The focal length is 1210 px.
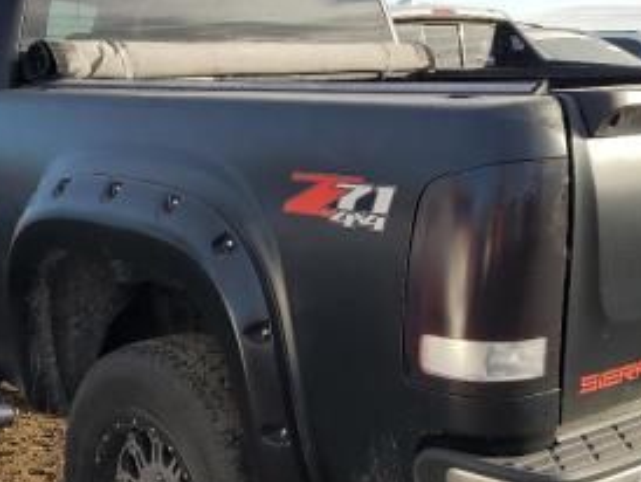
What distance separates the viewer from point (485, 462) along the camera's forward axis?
2322 mm

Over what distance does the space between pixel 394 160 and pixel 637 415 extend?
0.78 meters

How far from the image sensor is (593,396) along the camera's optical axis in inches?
97.2

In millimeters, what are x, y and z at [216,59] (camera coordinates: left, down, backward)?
(337, -586, -3939)

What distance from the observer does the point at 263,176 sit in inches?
103

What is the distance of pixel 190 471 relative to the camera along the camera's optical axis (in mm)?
2872

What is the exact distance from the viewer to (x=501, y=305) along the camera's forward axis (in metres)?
2.27

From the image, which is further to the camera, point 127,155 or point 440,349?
point 127,155

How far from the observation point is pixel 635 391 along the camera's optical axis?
2.58m

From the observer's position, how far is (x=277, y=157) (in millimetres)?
2595

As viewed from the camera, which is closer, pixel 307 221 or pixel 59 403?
pixel 307 221

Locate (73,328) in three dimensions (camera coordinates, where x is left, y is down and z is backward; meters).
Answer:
(0.72, 0.26, -3.53)

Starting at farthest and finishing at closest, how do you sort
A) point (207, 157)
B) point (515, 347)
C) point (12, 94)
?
point (12, 94)
point (207, 157)
point (515, 347)

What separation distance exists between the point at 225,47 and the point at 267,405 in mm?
1705

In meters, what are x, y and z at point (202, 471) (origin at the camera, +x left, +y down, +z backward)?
(0.28, 0.54, -2.83)

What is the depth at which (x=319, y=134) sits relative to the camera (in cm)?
252

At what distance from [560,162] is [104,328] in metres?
1.67

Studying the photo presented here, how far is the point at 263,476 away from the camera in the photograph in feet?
8.79

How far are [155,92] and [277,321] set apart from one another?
2.56ft

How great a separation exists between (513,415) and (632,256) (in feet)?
1.37

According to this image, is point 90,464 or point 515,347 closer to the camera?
point 515,347

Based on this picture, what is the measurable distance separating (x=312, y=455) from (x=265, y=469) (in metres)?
0.14

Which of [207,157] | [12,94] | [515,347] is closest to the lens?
[515,347]
